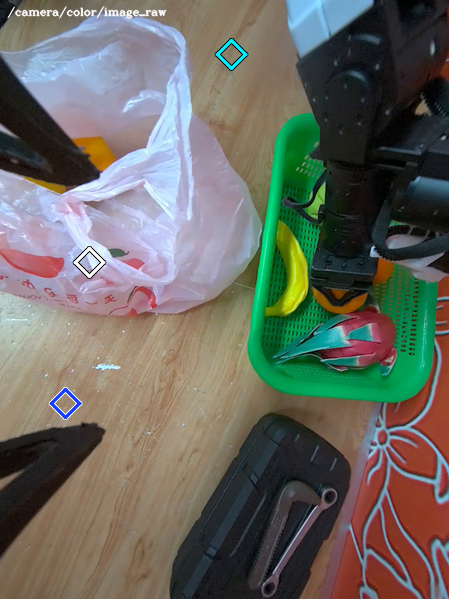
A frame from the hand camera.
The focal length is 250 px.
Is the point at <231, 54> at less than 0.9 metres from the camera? yes
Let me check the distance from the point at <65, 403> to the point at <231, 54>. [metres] 0.590 metres
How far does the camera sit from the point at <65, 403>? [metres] 0.321 metres
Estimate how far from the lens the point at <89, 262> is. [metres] 0.233 metres
